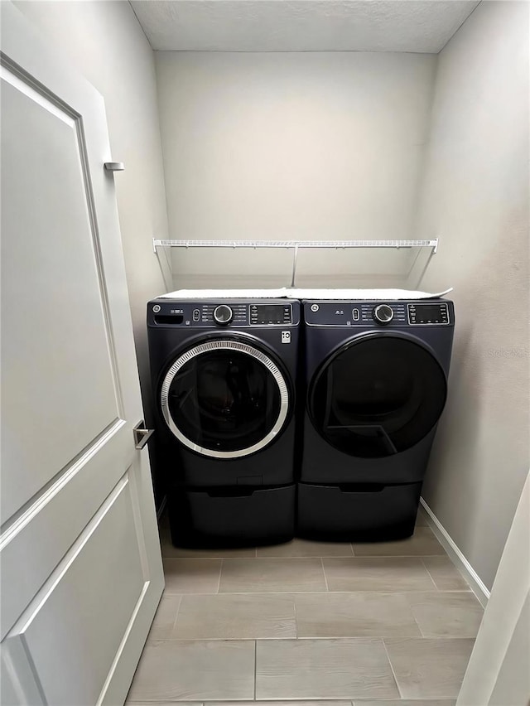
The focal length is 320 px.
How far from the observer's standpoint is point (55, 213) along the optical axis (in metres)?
0.69

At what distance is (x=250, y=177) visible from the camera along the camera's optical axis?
71.4 inches

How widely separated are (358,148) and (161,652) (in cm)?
246

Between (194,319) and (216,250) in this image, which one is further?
(216,250)

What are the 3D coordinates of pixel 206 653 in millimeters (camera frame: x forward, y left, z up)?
(1146, 209, -1076)

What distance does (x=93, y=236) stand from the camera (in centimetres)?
84

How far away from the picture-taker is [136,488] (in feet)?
3.57

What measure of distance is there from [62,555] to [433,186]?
2.13 m

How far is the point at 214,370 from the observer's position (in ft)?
4.25

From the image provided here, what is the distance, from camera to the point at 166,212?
6.04ft

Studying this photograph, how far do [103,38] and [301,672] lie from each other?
7.69 feet

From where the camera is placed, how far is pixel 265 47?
1604 millimetres

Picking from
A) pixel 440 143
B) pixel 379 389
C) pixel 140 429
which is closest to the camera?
pixel 140 429

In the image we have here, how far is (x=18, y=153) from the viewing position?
585 mm

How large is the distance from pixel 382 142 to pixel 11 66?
5.77 feet

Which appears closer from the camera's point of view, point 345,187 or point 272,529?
point 272,529

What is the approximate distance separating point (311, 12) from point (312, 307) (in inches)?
51.4

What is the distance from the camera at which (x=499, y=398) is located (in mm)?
1237

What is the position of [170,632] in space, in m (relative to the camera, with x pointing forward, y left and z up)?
(1.21, 0.36, -1.06)

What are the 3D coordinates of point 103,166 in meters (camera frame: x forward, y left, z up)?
(0.89, 0.45, 0.52)

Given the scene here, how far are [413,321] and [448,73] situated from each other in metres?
1.32

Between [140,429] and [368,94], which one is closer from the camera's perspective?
[140,429]

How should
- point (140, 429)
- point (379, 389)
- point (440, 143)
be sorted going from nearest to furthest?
point (140, 429), point (379, 389), point (440, 143)
